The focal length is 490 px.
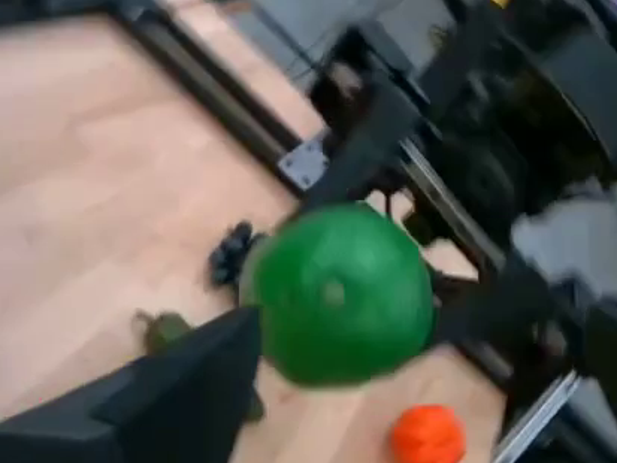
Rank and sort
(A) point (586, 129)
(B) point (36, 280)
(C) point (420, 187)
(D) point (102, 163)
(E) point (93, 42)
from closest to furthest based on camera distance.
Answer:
1. (A) point (586, 129)
2. (C) point (420, 187)
3. (B) point (36, 280)
4. (D) point (102, 163)
5. (E) point (93, 42)

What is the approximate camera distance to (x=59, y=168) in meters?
0.494

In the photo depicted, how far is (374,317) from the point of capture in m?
0.140

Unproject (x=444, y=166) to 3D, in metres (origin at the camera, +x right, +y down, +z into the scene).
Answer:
(0.062, -0.029, 0.214)

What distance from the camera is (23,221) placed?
0.449m

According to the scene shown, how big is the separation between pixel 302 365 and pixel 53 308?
0.339m

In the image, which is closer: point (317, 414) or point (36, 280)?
point (36, 280)

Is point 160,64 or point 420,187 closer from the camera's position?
point 420,187

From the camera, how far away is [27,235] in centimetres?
44.4

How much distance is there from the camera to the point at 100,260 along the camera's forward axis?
463 mm

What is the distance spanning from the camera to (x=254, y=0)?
262.7 centimetres

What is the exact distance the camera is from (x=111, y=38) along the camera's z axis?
0.629m

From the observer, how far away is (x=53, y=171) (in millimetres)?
490

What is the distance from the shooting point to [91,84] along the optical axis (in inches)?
22.50

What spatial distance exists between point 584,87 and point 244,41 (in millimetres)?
675

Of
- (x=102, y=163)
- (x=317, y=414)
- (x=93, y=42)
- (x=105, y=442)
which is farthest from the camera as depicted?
(x=93, y=42)

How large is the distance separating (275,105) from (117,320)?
40.1 cm

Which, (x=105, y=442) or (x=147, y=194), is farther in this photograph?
(x=147, y=194)

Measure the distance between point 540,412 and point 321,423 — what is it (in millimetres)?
289

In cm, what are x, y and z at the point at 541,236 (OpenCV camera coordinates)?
(146.2, 3.1, 286.9)

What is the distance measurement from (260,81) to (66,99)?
27.6 cm

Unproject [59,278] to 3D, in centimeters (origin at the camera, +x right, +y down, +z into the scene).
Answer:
(-20.7, 4.0, 43.6)

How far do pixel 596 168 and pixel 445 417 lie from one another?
14.62 inches
